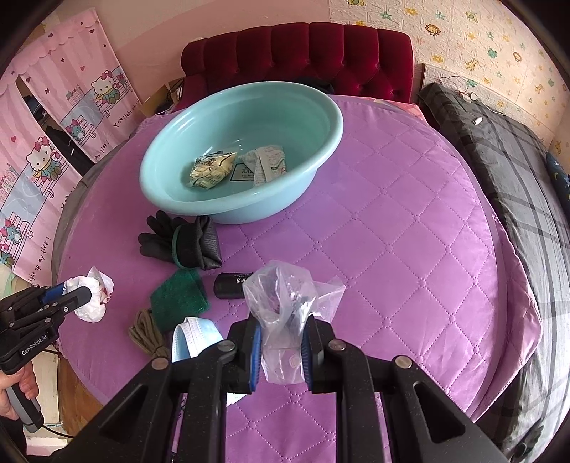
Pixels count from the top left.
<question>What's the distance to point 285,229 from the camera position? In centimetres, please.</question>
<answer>Depth: 27.1 centimeters.</answer>
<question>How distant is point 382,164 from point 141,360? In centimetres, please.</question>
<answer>Straight line: 44.7 centimeters.</answer>
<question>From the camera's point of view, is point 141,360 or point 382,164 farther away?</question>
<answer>point 382,164</answer>
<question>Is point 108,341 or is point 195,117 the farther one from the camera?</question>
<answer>That's point 195,117.</answer>
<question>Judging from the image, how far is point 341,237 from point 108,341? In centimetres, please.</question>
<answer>Estimated: 37.4 centimeters.</answer>
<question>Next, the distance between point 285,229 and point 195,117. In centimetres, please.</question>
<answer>Roughly 25.0 centimeters.</answer>
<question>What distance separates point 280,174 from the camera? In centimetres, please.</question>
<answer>I'd say 26.0 centimeters.</answer>
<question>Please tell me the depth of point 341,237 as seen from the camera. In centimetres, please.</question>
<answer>Roughly 25.1 centimeters from the viewpoint.</answer>
